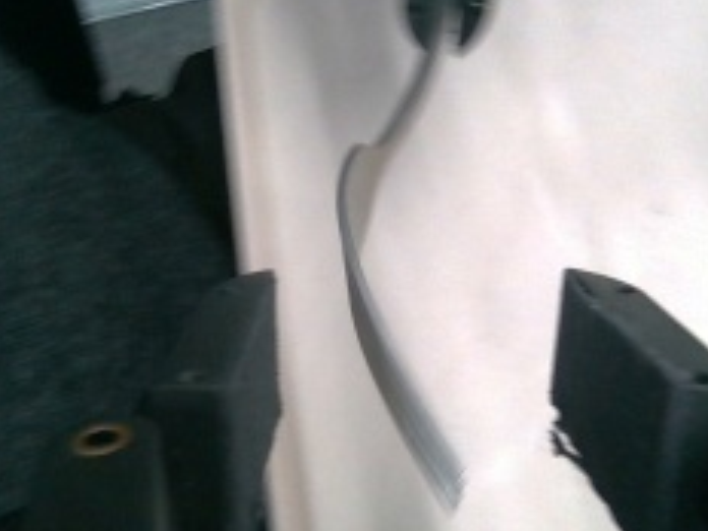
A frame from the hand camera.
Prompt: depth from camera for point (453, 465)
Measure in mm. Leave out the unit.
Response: 186

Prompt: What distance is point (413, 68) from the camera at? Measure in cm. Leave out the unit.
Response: 25.1

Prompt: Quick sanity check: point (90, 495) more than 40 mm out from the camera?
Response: yes

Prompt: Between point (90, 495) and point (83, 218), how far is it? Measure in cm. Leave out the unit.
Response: 19.2

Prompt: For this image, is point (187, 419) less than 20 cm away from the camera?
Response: yes

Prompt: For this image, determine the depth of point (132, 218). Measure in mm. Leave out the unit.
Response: 245

